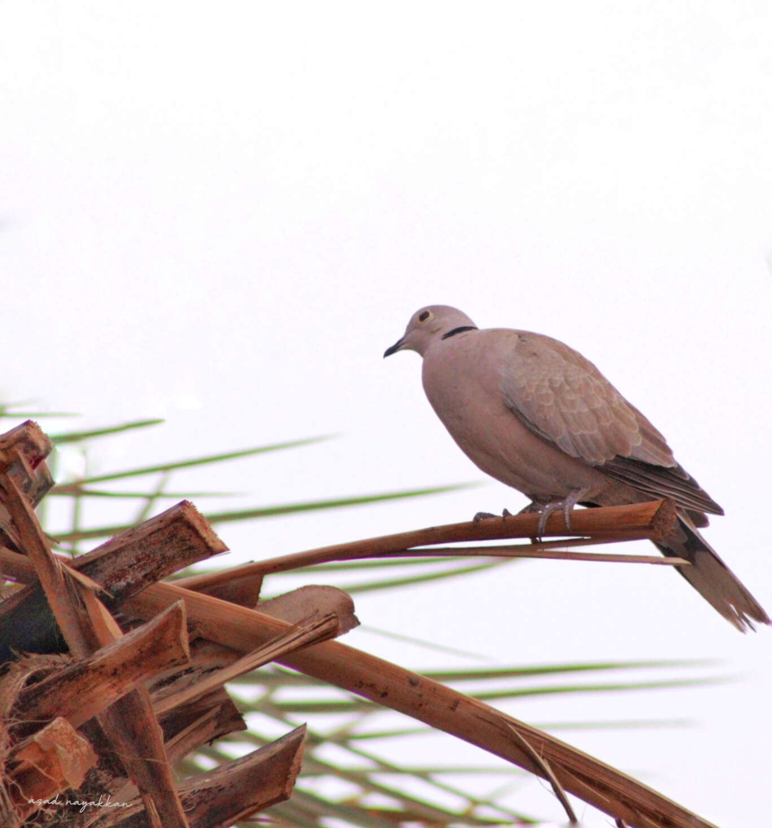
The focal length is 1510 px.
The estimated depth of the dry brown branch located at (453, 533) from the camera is 99.9 cm.
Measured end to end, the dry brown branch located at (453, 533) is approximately 33.0 cm.
